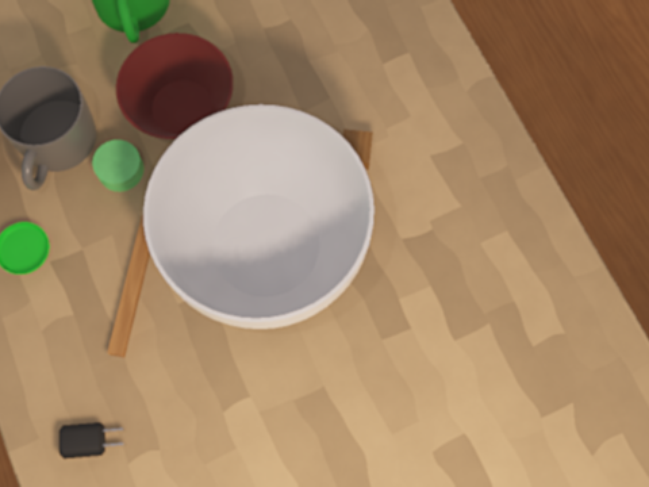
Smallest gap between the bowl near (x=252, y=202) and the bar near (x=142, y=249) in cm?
3.3

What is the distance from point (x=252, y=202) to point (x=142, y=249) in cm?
11.2

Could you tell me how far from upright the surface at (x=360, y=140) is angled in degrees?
90

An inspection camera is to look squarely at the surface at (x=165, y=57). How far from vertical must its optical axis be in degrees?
63

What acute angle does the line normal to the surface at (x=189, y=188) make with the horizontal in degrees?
29

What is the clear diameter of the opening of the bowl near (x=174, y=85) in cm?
10.5

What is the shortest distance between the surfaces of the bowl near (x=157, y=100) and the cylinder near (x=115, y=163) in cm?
2.1

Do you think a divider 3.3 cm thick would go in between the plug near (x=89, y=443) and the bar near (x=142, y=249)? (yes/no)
Yes.

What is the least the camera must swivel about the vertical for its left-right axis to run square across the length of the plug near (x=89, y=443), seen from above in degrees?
86

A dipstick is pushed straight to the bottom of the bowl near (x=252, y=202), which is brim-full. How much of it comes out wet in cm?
9.6

